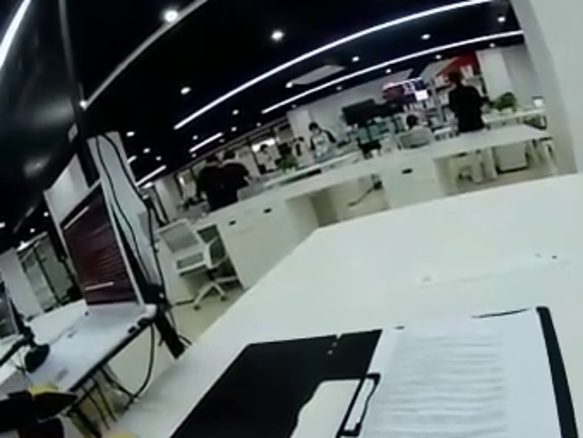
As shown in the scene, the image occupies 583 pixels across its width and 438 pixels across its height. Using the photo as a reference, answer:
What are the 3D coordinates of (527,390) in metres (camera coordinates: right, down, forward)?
(0.216, 0.151, 0.254)

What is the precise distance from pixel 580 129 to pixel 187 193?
570.5 cm

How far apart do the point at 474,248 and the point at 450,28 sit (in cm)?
653.3

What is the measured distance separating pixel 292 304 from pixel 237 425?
1.113 feet

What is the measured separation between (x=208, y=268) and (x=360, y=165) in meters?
1.672

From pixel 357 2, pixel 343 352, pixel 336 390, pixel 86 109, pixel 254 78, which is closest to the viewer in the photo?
pixel 336 390

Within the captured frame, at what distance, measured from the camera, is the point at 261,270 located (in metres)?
3.011

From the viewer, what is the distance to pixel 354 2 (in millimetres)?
4105

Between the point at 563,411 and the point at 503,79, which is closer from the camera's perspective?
the point at 563,411

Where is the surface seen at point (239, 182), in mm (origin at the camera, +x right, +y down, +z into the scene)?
(-770, -541, 5305)

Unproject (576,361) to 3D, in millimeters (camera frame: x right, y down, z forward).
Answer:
(288, 132, 262)

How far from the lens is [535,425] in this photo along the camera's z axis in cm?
21.3

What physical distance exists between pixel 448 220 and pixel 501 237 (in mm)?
226

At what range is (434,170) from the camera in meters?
2.285

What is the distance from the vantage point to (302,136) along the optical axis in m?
6.237

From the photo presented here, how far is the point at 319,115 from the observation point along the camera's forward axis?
6494 millimetres

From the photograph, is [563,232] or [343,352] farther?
[563,232]

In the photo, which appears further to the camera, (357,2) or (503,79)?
(503,79)

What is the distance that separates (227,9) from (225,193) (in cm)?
258.6

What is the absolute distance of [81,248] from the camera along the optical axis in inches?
27.97

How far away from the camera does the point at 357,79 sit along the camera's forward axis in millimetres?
6277

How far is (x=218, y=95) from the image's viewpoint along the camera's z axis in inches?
222.58

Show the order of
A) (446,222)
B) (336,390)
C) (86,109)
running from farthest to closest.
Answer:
(86,109) → (446,222) → (336,390)
